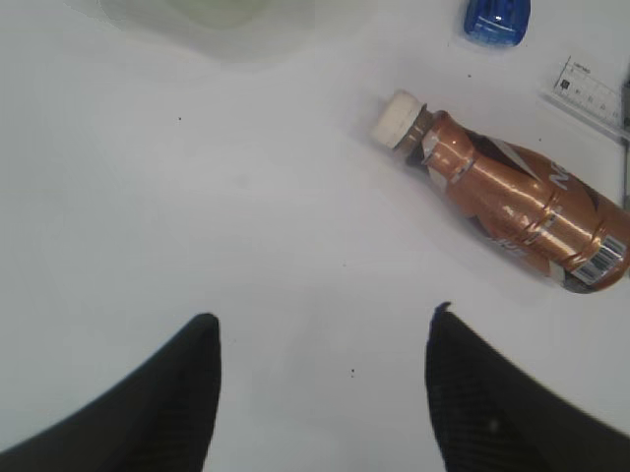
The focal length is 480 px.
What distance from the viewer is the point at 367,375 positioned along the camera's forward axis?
30.7 cm

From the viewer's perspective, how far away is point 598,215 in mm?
267

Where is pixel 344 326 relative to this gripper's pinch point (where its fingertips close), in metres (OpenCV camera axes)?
(0.016, 0.036, 0.186)

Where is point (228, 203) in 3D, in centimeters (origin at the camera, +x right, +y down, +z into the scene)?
(-5.3, -1.0, 29.8)

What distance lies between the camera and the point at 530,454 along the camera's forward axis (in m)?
0.067

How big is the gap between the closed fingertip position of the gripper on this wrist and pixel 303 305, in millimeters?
184

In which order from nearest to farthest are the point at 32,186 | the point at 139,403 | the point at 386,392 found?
the point at 139,403
the point at 32,186
the point at 386,392

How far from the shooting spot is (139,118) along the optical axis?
29.2cm

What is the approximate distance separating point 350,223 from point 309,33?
122 millimetres

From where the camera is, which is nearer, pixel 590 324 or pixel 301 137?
pixel 301 137

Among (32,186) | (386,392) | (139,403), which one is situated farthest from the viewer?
(386,392)

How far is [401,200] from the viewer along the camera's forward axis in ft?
1.020

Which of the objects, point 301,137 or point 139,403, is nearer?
point 139,403

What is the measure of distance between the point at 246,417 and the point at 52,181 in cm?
18.3

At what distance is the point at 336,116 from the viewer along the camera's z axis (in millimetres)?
306

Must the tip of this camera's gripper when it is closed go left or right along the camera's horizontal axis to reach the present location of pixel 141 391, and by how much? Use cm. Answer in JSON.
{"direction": "left", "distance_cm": 3.2}

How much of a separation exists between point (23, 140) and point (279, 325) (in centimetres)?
18.6

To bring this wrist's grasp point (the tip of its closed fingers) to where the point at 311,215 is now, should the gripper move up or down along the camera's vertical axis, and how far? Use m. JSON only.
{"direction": "up", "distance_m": 0.034}

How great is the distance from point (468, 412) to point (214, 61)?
26.1 cm

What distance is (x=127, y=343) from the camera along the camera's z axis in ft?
0.954

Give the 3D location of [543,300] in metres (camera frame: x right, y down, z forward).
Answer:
(0.151, 0.053, 0.322)

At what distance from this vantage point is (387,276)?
0.310m

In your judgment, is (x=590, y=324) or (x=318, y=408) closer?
(x=318, y=408)

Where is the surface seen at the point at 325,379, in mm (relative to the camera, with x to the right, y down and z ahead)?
(6, 100, 304)

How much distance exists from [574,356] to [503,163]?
151 mm

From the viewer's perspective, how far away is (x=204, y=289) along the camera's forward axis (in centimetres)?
29.6

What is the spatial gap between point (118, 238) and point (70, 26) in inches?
5.05
